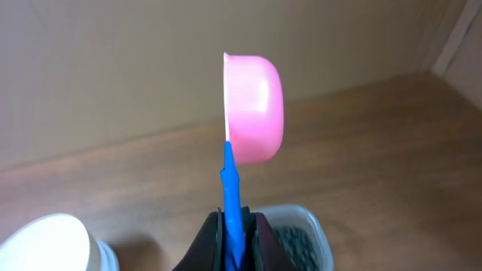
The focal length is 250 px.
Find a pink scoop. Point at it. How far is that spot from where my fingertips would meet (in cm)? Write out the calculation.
Where the fingertips would meet: pixel (237, 224), depth ≈ 9.5 cm
Pink scoop: pixel (253, 92), depth ≈ 12.7 cm
Forward = object depth - fingertip depth = 12.7 - 9.5 = 3.2 cm
Right of the fingertips ≈ 0.8 cm
Down from the fingertips ≈ -5.7 cm
Straight-line distance = sqrt(forward^2 + right^2 + down^2) = sqrt(3.2^2 + 0.8^2 + (-5.7)^2) = 6.6 cm
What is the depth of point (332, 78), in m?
0.580
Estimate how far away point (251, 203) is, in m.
0.453
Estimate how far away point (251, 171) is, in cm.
49.9
